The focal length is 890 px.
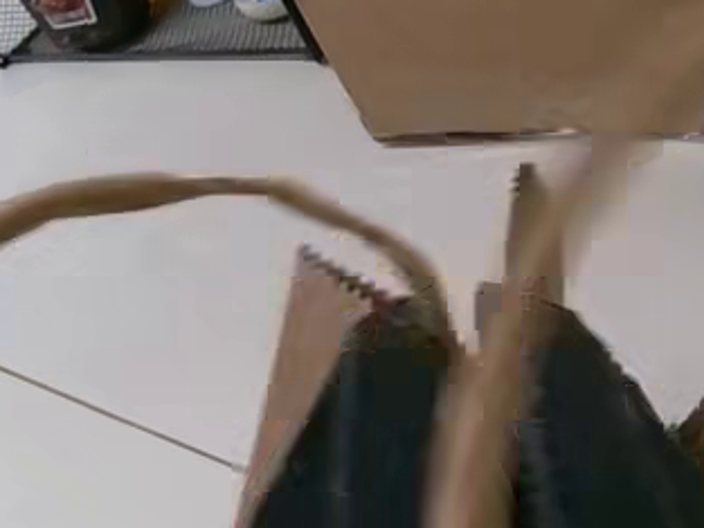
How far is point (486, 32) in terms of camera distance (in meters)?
0.318

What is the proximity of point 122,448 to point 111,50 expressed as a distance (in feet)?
1.044

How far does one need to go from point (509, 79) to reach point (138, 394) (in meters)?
0.191

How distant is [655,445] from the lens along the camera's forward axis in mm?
70

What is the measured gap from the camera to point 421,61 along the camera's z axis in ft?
1.129

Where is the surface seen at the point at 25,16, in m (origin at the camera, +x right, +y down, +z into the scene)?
(-0.248, -0.189, 0.671)

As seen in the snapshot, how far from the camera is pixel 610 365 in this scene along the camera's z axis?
0.079m

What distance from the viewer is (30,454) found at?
0.361 meters

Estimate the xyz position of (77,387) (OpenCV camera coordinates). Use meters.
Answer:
(-0.115, 0.052, 0.377)

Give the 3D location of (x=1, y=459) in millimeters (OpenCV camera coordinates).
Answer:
(-144, 80, 366)

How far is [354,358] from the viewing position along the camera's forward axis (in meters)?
0.079

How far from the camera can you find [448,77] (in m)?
0.346

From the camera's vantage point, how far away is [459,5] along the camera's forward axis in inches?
12.35

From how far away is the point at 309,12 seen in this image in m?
0.344
